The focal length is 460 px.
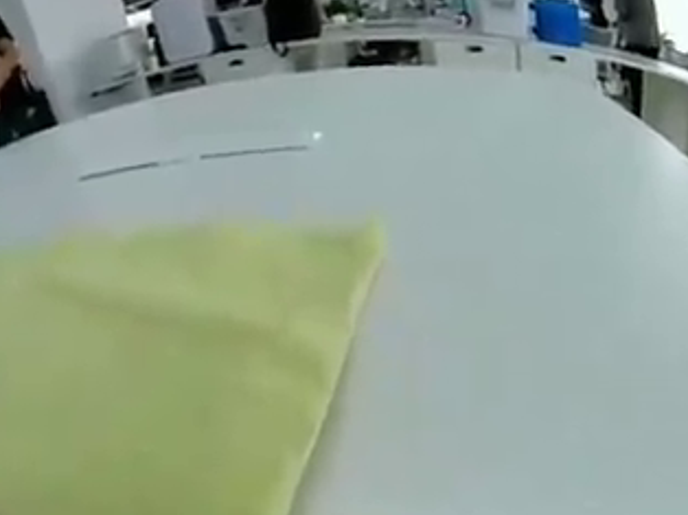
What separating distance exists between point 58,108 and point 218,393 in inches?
108.67

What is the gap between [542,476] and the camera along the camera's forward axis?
0.13 metres

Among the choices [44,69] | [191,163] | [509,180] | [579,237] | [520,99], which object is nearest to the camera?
[579,237]

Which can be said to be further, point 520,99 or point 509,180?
point 520,99

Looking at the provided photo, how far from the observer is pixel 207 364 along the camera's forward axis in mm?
176

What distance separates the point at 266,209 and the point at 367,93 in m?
0.43

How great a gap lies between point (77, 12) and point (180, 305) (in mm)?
3004

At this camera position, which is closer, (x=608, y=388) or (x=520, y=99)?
(x=608, y=388)

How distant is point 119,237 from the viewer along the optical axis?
31.0 centimetres

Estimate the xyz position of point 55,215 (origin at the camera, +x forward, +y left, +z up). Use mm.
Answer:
(398, 279, 56)

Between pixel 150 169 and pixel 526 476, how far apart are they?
1.506ft

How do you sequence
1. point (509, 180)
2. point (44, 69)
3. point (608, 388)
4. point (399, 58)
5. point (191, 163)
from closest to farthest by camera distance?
1. point (608, 388)
2. point (509, 180)
3. point (191, 163)
4. point (44, 69)
5. point (399, 58)

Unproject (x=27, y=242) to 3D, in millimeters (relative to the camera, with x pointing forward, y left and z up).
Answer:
(348, 278, 29)

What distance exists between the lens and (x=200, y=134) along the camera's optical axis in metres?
0.57

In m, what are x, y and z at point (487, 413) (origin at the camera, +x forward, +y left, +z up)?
(0.153, -0.053, -0.051)

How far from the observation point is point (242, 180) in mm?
381

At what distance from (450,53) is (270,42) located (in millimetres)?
840

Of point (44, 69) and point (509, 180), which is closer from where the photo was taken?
point (509, 180)

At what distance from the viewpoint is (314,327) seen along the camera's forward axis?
0.19 meters

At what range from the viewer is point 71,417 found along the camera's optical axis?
0.15 meters

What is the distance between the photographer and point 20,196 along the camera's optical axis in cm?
51.2

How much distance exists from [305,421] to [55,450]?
98 mm

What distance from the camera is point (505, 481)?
128mm
